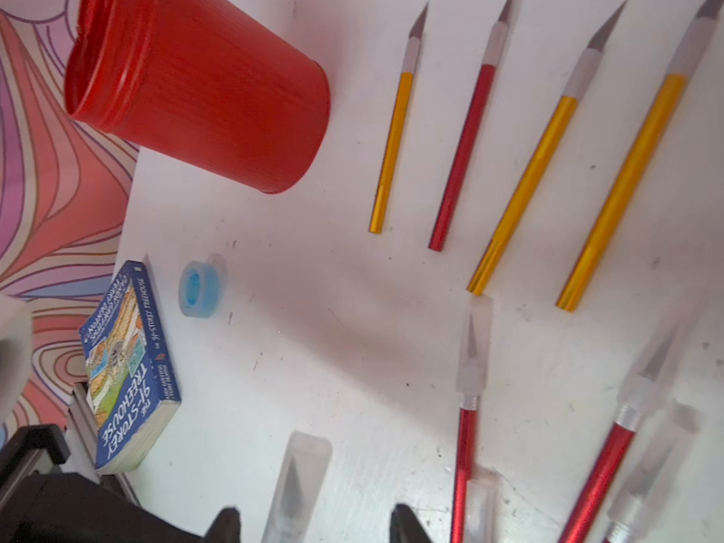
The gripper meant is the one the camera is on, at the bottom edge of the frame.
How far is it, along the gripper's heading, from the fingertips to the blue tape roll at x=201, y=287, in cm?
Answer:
28.6 centimeters
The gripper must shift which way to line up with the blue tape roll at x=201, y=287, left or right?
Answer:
left
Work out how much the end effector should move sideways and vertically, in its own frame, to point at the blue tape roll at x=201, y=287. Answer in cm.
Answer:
left: 11.1 centimeters; down: 8.0 centimeters
